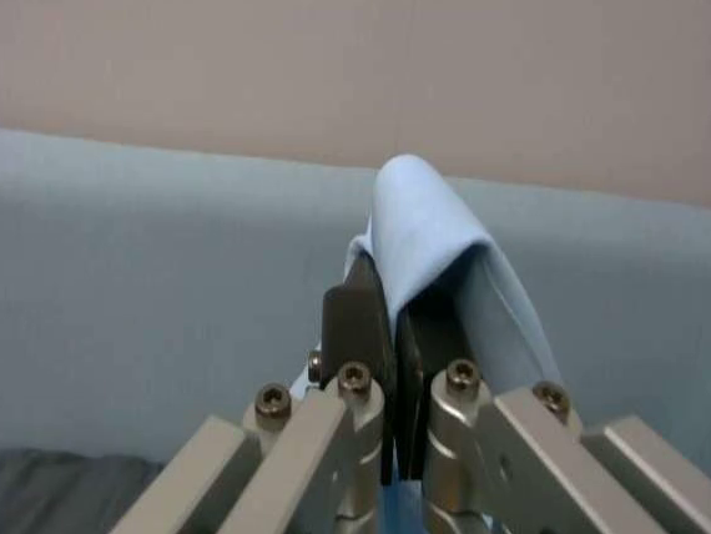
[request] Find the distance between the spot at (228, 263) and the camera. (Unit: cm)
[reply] 56.8
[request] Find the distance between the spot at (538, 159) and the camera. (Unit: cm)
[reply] 67.9
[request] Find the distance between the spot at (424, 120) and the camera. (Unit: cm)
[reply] 63.9
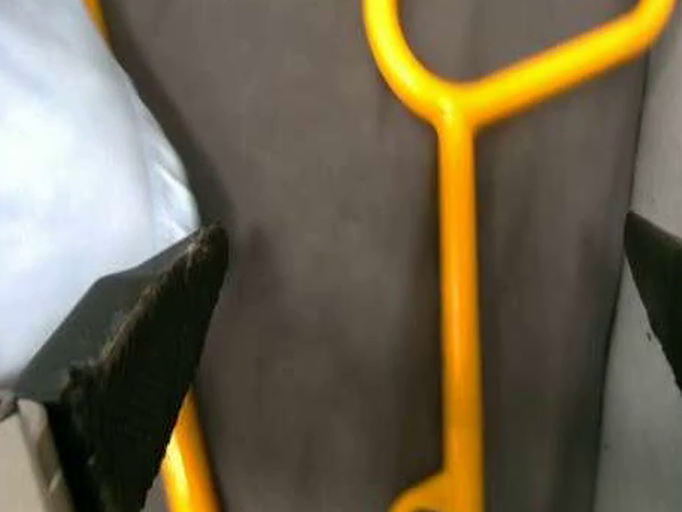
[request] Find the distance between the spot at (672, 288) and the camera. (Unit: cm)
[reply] 10.1
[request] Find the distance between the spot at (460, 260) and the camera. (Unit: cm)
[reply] 15.2
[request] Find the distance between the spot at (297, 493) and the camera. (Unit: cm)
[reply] 16.4
